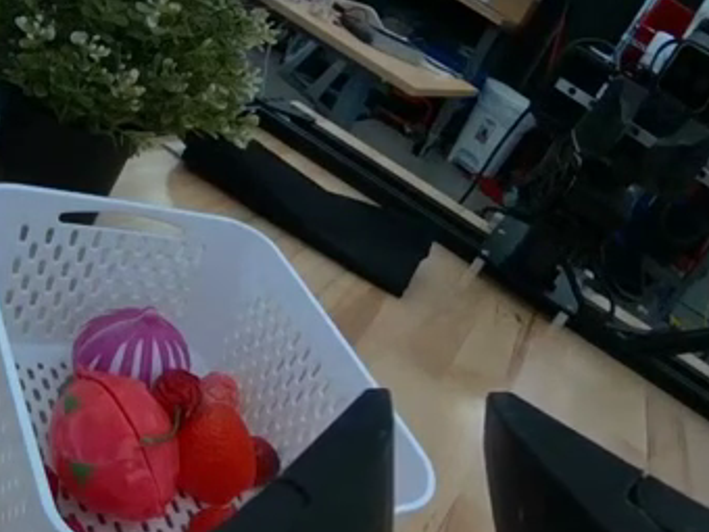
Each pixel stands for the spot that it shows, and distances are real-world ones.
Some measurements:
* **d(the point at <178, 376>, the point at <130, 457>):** 2.0 inches
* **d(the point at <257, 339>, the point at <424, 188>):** 20.8 inches
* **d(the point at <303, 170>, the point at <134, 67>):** 15.9 inches
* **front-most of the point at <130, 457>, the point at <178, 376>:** the point at <130, 457>
